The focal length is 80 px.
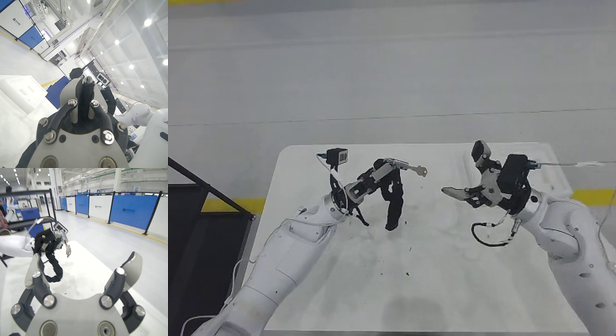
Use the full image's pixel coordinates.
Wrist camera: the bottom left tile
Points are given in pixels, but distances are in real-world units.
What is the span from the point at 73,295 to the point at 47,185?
7008 mm

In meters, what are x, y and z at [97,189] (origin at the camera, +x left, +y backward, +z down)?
(-0.832, -4.415, -3.936)

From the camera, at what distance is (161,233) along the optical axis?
1.99 meters

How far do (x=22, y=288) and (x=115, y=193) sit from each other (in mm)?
4267

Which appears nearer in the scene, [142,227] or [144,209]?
[144,209]

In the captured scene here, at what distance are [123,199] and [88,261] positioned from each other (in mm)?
3164

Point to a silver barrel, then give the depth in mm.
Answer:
[63,235], 223 mm

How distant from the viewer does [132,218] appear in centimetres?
252.3

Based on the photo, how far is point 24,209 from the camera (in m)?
1.51

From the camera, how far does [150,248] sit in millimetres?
1748

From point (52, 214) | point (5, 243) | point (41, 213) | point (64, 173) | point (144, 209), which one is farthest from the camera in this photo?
point (64, 173)

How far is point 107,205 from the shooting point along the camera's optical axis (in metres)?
3.22

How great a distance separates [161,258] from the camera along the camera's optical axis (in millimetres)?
1459

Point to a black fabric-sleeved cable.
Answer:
(59, 271)

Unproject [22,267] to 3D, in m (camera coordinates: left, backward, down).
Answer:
(0.427, -0.494, 0.106)

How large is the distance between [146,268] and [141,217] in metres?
1.85

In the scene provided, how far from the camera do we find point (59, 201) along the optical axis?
499.5 centimetres

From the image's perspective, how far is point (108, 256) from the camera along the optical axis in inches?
63.18

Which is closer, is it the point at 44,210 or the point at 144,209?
the point at 144,209
